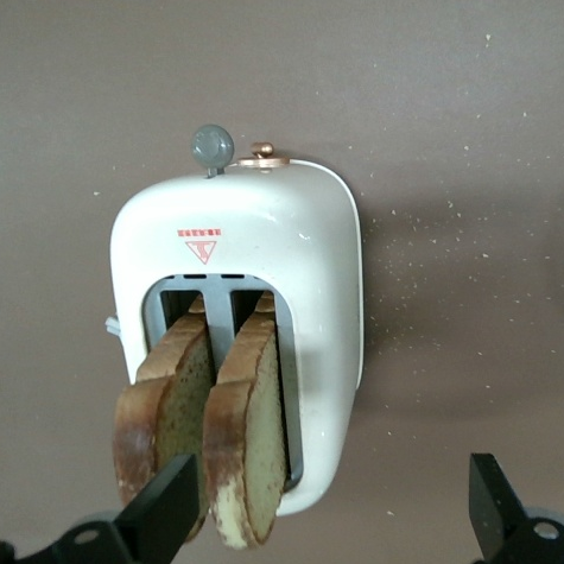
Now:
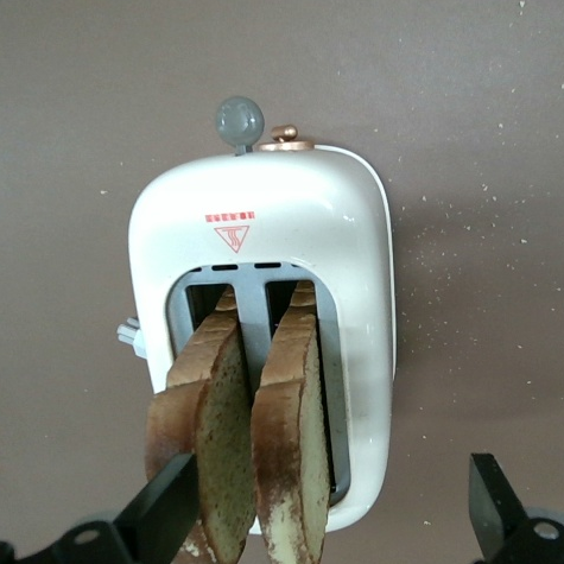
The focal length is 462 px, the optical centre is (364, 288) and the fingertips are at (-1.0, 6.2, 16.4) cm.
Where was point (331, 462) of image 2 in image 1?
[288, 452]
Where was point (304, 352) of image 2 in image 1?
[258, 355]
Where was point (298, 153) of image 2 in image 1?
[267, 174]
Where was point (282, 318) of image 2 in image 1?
[244, 323]
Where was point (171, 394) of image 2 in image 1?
[138, 388]
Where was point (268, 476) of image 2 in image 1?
[216, 462]
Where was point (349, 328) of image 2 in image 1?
[303, 334]
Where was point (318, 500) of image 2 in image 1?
[269, 485]
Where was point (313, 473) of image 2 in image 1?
[264, 461]
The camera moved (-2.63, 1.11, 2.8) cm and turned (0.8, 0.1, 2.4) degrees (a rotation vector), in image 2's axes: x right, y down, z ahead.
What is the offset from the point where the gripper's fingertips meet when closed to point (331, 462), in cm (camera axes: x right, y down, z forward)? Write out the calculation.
In image 1: (288, 452)
Lens distortion: small
Without the rotation = (288, 452) rotated by (-0.8, -0.1, -2.4) degrees = (294, 462)
Parallax in x = 294 − 331 = -37 px
Pixels from centre = 294 − 364 = -70 px
Depth = (focal length × move right − pixels from centre × move ahead) ÷ parallax = (462 × (-2.63) − (-70) × 2.8) ÷ (-37) = (-1215.06 − (-196)) ÷ (-37) = -1019.06 ÷ (-37) = 27.5 cm
Right of the camera = (x − centre x) × depth ÷ focal length = (331 − 364) × 27.5 ÷ 462 = -2.0 cm
Down from the camera = (y − centre y) × depth ÷ focal length = (462 − 288) × 27.5 ÷ 462 = 10.4 cm
Offset = (right, down, depth) − fingertips = (-2.0, 10.4, 27.5) − (-1.0, 6.2, 16.4) = (-1.0, 4.2, 11.1) cm
Between the fingers? no
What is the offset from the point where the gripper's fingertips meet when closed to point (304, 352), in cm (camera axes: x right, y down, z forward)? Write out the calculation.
In image 1: (258, 355)
Lens distortion: small
Without the rotation = (258, 355) rotated by (-0.8, -0.1, -2.4) degrees = (260, 366)
Parallax in x = 260 − 304 = -44 px
Pixels from centre = 260 − 364 = -104 px
Depth = (focal length × move right − pixels from centre × move ahead) ÷ parallax = (462 × (-2.63) − (-104) × 2.8) ÷ (-44) = (-1215.06 − (-291.2)) ÷ (-44) = -923.86 ÷ (-44) = 21.0 cm
Right of the camera = (x − centre x) × depth ÷ focal length = (304 − 364) × 21.0 ÷ 462 = -2.7 cm
Down from the camera = (y − centre y) × depth ÷ focal length = (352 − 288) × 21.0 ÷ 462 = 2.9 cm
Offset = (right, down, depth) − fingertips = (-2.7, 2.9, 21.0) − (-1.0, 6.2, 16.4) = (-1.7, -3.3, 4.6) cm
Between the fingers? no
